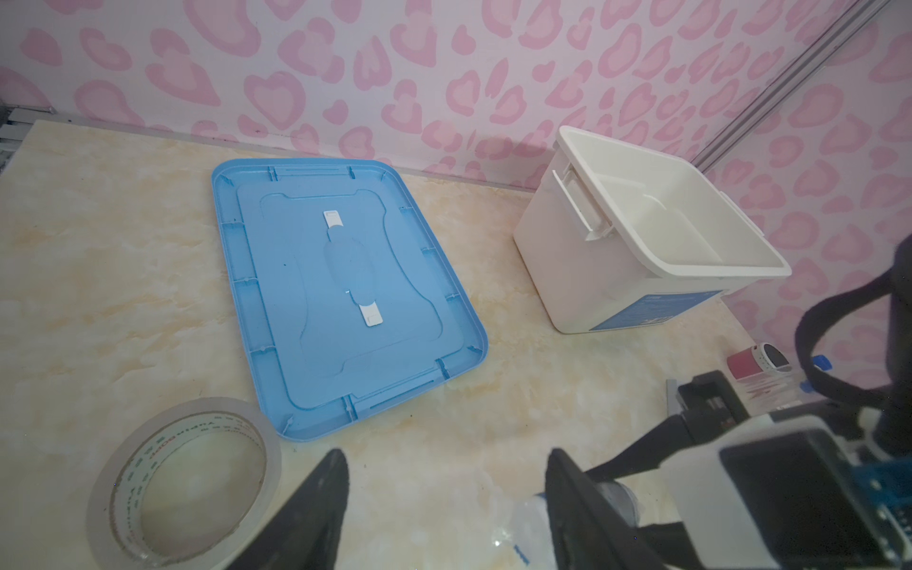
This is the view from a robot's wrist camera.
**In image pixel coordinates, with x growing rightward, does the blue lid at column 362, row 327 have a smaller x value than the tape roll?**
no

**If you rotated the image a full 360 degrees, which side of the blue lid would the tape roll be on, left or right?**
left

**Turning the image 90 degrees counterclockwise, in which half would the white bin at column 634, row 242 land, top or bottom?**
top

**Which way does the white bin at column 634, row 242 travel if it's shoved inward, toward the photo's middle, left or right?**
left

